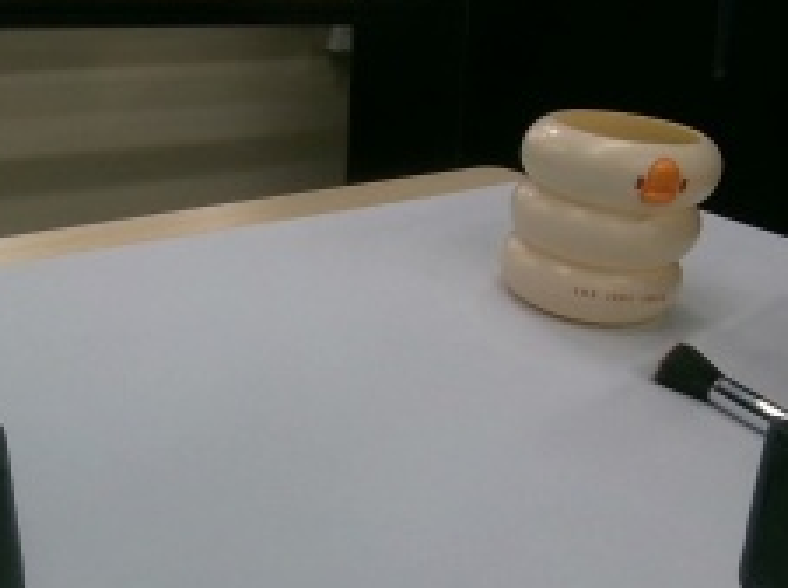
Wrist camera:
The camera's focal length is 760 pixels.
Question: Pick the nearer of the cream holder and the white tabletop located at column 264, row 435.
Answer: the white tabletop

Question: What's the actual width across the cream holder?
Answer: 97 millimeters

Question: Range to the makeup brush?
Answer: 350 millimeters

